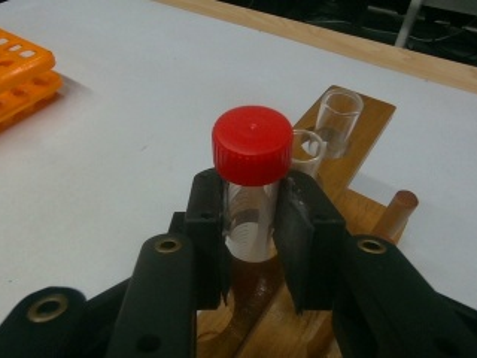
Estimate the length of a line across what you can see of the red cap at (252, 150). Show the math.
Actual span: about 1.9 cm
Opposite edges: (252, 106), (252, 185)
Span in pixels = 185 - 106 = 79 px
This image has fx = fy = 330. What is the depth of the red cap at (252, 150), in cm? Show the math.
Distance = focal length * actual span / span in pixels = 330 * 1.9 / 79 = 7.9 cm
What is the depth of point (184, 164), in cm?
25.8
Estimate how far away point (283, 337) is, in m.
0.157
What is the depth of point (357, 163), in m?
0.137
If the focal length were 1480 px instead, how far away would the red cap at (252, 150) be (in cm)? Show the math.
Distance = focal length * actual span / span in pixels = 1480 * 1.9 / 79 = 35.6 cm
